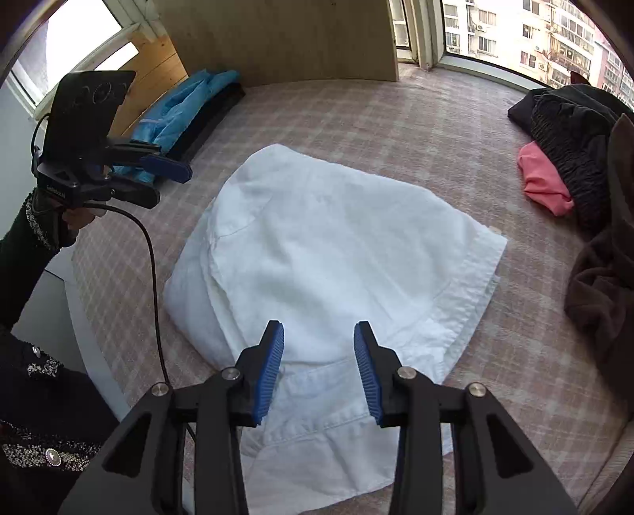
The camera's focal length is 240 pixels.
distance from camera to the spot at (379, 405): 6.4 cm
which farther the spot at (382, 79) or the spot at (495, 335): the spot at (382, 79)
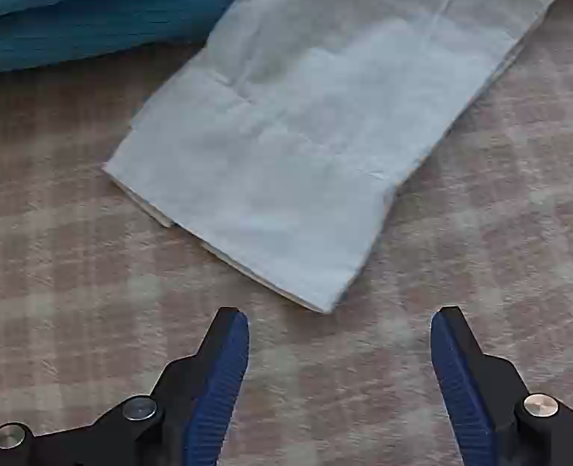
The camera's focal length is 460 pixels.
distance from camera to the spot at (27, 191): 17.2 cm
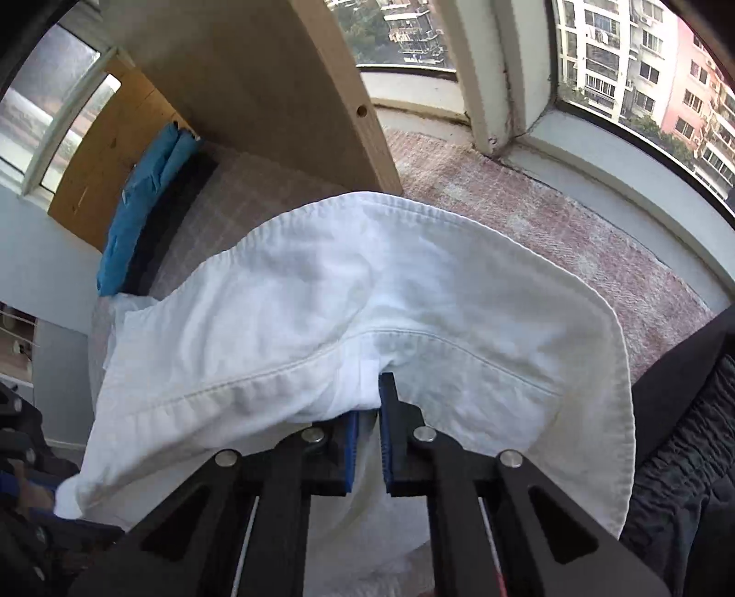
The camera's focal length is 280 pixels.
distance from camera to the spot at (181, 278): 27.8 cm
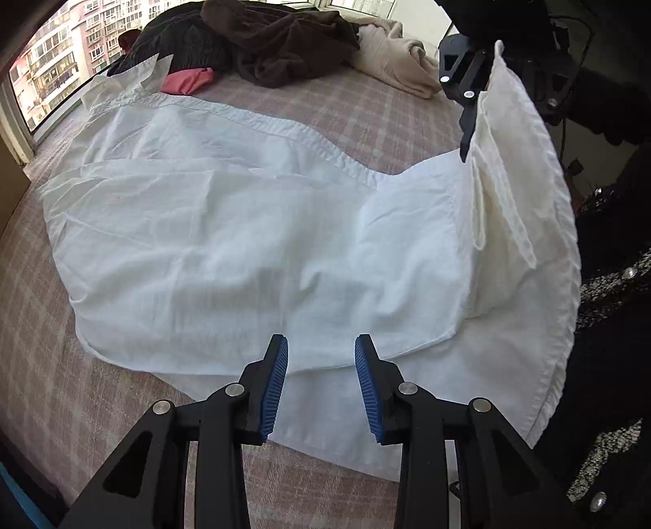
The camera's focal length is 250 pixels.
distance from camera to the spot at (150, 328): 10.7 cm
